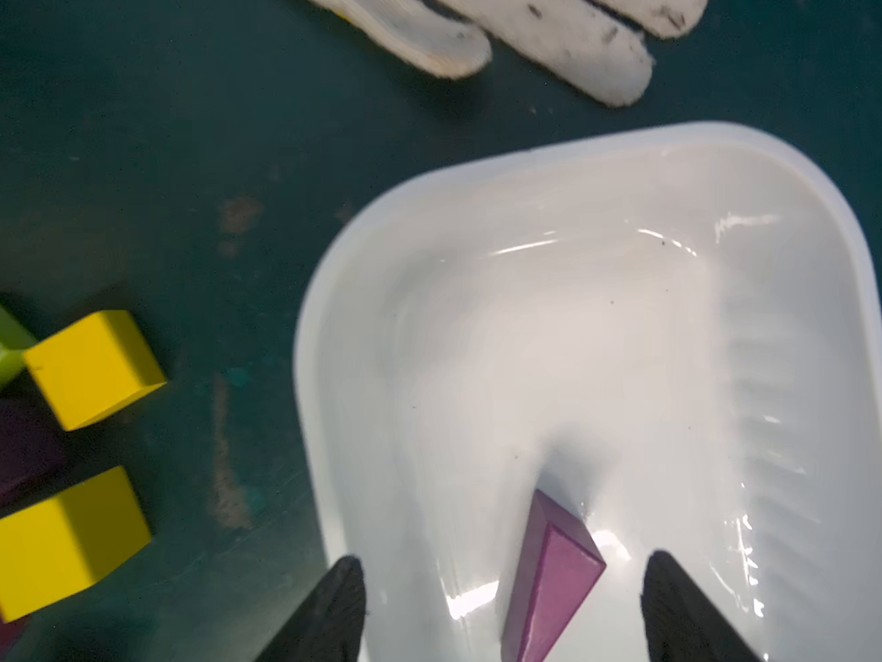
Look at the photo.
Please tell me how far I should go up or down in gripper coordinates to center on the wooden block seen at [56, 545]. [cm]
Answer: down 3.6
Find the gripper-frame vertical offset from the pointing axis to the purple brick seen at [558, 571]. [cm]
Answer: down 4.9
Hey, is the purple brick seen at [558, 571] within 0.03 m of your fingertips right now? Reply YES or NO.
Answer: NO
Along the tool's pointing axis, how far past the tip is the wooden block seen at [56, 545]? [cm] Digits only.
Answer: 3.7
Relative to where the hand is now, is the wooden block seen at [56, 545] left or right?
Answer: left
